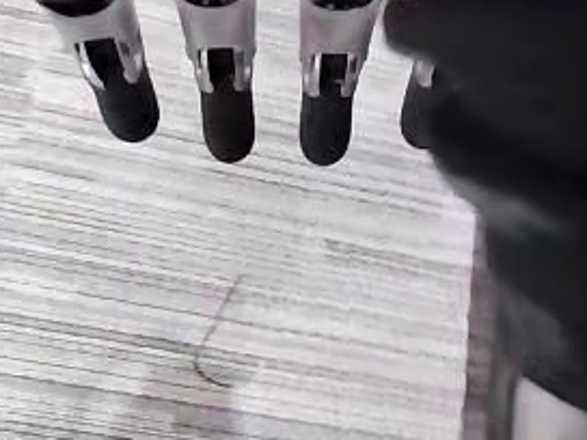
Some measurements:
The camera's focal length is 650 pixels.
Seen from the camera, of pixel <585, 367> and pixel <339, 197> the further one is pixel <339, 197>.
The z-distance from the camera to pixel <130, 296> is 0.58 m.
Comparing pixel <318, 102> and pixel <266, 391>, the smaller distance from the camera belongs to pixel <318, 102>.
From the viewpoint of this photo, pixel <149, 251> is 0.60 m away.
